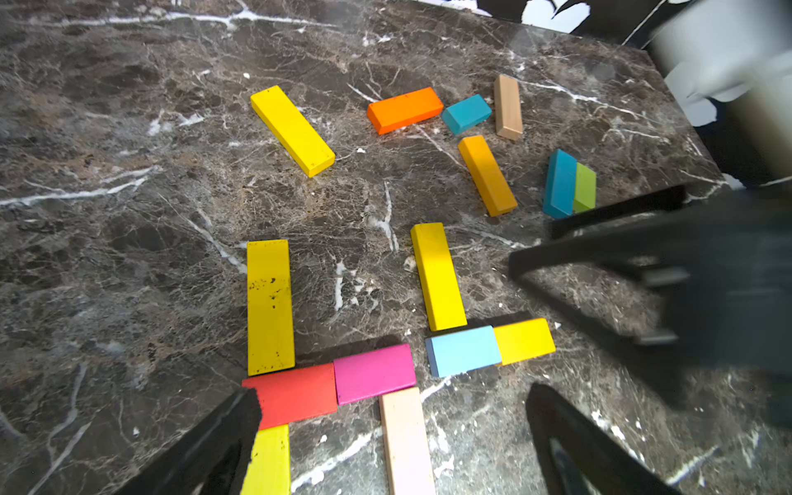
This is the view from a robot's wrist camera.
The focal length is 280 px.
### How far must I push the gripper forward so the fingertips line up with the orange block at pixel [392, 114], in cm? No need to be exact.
26 cm

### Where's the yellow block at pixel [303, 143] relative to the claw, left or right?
Left

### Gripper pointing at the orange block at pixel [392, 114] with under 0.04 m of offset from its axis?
No

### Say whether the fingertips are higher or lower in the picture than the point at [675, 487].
Higher

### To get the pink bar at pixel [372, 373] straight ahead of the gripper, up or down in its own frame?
Down

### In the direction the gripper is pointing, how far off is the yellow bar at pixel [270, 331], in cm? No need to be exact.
9 cm

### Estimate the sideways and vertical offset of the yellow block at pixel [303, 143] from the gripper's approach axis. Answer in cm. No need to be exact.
8 cm left, 5 cm up

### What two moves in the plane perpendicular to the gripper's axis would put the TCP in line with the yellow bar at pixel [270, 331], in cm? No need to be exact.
8 cm left, 5 cm down

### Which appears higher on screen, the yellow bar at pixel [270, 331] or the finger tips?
The yellow bar at pixel [270, 331]

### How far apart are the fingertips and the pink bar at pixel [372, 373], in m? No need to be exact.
0.12 m

